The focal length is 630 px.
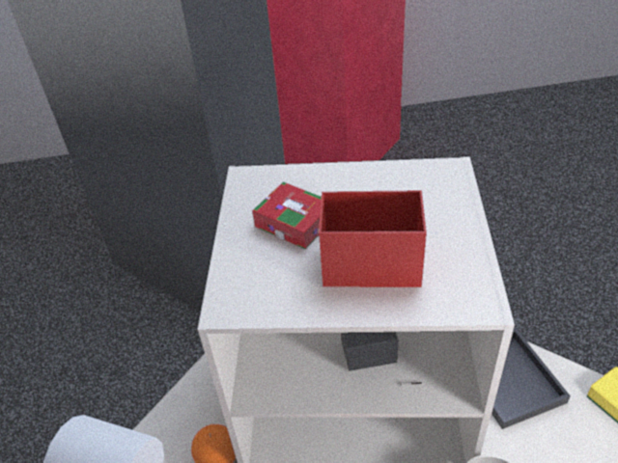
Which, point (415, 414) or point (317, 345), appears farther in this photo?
point (317, 345)

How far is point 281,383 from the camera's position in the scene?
84.6 cm

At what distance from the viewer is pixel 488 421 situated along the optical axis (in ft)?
2.65

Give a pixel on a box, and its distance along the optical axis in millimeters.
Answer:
[369,348], 825 millimeters

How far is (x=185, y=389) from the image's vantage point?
1068 millimetres

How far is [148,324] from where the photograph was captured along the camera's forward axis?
2216mm

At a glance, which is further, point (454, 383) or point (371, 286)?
point (454, 383)

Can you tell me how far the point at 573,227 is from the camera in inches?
95.96

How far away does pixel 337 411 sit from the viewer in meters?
0.81

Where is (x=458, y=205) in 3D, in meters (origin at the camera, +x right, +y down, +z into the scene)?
(0.192, -0.033, 0.815)

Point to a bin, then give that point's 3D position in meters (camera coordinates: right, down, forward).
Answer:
(372,249), at (0.068, 0.019, 0.681)

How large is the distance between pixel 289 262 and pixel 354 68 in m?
1.71

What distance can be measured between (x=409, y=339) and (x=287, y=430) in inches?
10.34

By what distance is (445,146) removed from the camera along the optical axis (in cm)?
286.6

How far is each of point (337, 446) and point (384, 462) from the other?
0.07 m

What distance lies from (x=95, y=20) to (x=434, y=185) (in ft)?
3.56

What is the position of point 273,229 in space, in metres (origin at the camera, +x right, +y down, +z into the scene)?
(-0.044, -0.003, 0.787)

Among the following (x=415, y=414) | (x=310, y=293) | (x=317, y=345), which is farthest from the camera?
(x=317, y=345)

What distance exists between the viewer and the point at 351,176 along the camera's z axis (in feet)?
2.87
